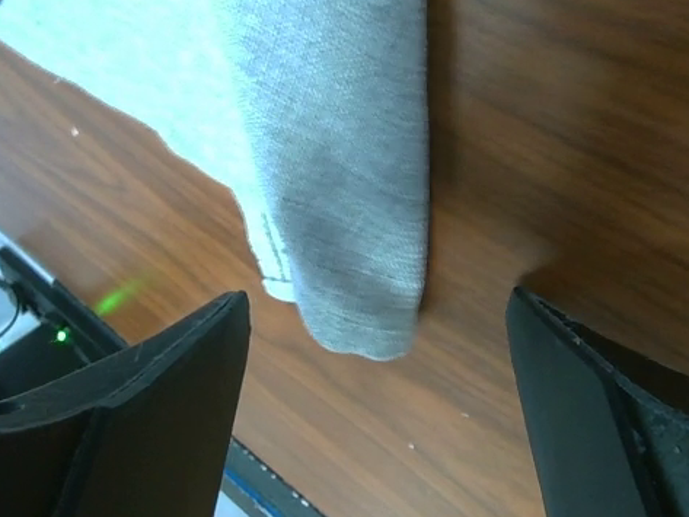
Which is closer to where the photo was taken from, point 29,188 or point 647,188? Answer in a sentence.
Between point 647,188 and point 29,188, the nearer to the camera turns out to be point 647,188.
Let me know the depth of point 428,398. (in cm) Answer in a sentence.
Point 428,398 is at a depth of 20.6 centimeters.
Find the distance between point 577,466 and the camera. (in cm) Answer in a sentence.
The camera sees point 577,466 at a depth of 9.8 centimeters.
